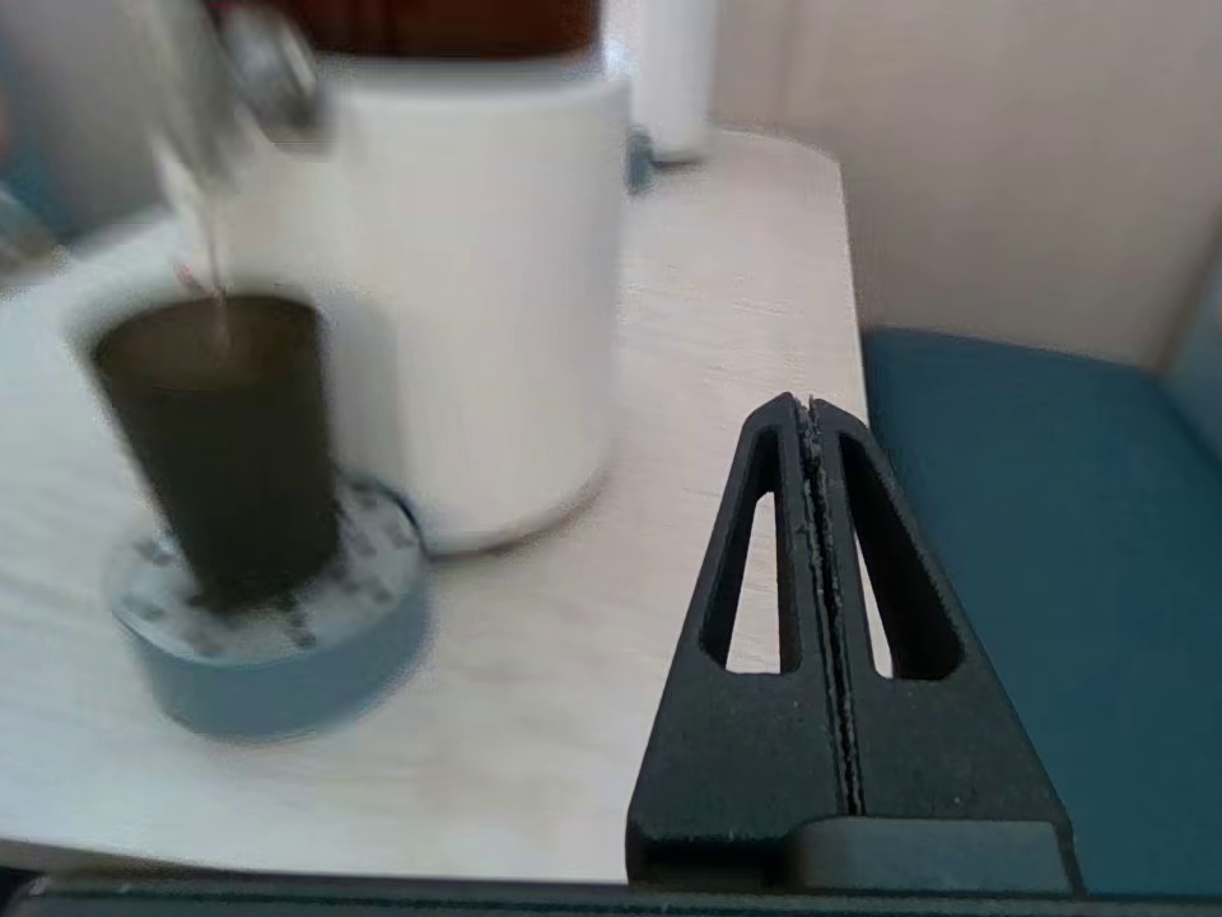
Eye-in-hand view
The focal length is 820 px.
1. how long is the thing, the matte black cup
11.7 cm
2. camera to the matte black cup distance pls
28.1 cm
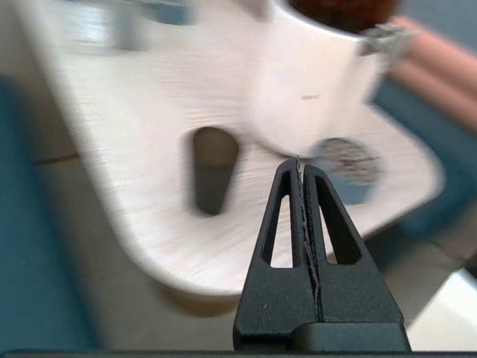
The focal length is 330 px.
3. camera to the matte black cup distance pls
45.7 cm
